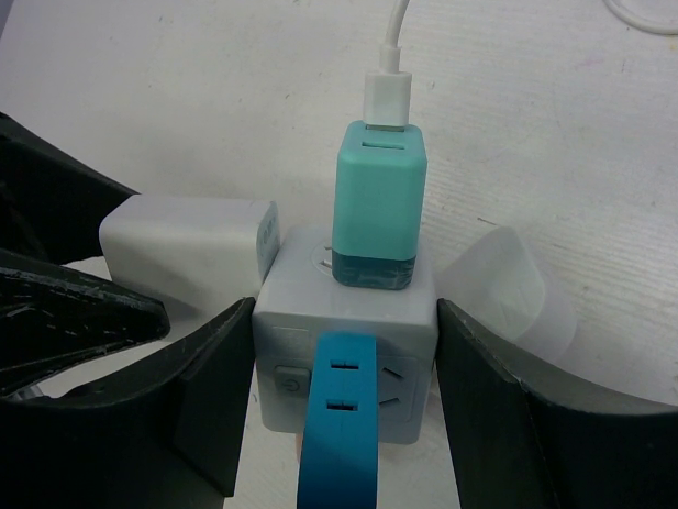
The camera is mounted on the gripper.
Point 500,408 appears at a camera distance of 8 centimetres.
Judging by eye, point 418,394 is 14 centimetres from the camera.
The straight-line distance between point 226,218 and point 526,195 is 13 centimetres.
Relative to the camera, point 526,195 sits at a depth of 20 centimetres.
Measured from the camera, point 640,91 is 18 centimetres away.
Looking at point 234,139 and point 226,218, the one further back is point 234,139.
